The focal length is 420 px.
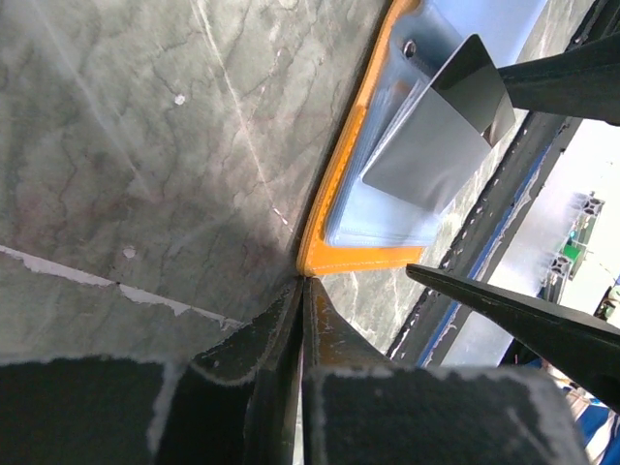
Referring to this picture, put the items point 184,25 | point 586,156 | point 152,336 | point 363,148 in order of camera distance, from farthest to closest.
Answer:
point 586,156
point 363,148
point 152,336
point 184,25

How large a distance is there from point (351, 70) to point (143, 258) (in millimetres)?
81

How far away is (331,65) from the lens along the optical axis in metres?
0.12

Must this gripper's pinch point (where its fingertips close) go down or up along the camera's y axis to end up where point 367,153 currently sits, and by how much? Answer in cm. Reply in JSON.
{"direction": "up", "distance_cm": 4.4}

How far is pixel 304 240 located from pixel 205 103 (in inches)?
2.39

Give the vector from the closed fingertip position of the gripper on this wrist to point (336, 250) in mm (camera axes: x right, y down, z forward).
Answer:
(13, -12, 6)

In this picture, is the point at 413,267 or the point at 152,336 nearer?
the point at 152,336

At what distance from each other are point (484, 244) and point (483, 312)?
7.42 inches

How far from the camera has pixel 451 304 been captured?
1.033 feet

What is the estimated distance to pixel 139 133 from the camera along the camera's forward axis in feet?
0.29

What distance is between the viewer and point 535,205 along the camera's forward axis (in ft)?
1.26

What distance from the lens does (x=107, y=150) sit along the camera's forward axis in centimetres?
8.4

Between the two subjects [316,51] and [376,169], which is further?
[376,169]

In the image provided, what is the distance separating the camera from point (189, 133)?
0.10 m

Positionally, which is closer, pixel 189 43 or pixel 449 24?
pixel 189 43

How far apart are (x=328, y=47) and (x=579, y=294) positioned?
100.4 centimetres

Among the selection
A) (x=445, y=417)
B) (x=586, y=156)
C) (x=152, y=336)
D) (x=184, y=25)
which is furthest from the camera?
(x=586, y=156)

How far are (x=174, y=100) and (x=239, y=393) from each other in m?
0.07

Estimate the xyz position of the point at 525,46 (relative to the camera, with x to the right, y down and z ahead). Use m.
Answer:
(0.115, -0.100, 0.219)

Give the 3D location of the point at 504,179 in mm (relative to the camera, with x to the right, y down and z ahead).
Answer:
(134, -36, 285)

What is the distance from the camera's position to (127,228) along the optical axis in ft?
0.31

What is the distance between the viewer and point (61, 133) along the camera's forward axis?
77 millimetres

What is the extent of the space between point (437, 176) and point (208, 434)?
0.470 ft

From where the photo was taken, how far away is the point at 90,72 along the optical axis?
0.08m

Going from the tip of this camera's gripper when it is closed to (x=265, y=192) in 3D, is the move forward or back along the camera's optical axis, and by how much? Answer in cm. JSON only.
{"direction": "back", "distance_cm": 2.7}

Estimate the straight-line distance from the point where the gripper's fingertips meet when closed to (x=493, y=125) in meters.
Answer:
0.10

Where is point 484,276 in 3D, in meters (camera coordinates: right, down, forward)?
(0.145, 0.037, 0.343)
